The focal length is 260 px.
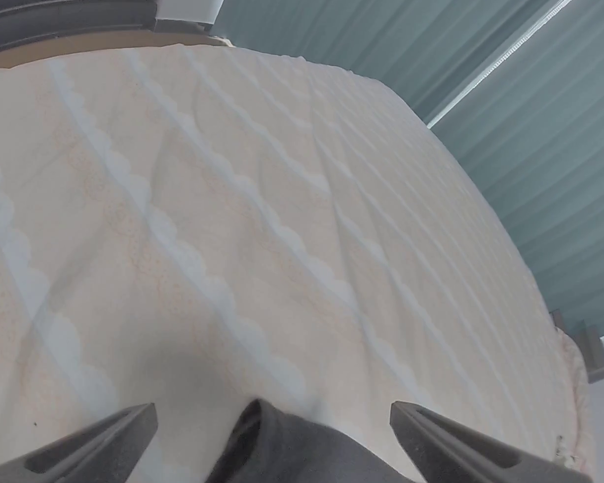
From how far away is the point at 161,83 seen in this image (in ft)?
0.698

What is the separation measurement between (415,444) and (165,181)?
7.58 inches

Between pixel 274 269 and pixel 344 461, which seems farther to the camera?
pixel 274 269

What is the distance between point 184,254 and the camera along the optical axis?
137mm

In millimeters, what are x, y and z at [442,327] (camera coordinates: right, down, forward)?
(155, 88, 252)

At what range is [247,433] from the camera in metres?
0.098

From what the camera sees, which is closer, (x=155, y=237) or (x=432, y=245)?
(x=155, y=237)

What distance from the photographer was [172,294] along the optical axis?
12.1cm

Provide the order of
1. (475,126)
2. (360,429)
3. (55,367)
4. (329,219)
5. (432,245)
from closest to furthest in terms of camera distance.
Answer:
(55,367) < (360,429) < (329,219) < (432,245) < (475,126)

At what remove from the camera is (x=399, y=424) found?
0.078m

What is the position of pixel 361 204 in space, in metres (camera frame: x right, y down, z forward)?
(0.064, -0.041, 0.280)

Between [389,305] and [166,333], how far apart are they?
0.582 ft

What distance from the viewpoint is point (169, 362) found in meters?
0.101

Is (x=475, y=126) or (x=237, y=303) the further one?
(x=475, y=126)

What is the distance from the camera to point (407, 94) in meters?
1.283

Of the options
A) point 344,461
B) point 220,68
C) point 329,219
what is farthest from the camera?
point 220,68

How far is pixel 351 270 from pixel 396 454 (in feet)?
0.472

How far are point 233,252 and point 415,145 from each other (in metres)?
0.640

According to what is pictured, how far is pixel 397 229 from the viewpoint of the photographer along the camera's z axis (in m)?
0.298

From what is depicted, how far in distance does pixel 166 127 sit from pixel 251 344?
181mm

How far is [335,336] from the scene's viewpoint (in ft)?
0.536

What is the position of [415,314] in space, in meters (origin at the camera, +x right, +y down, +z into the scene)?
(0.111, 0.067, 0.232)

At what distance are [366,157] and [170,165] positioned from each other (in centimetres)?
28.5
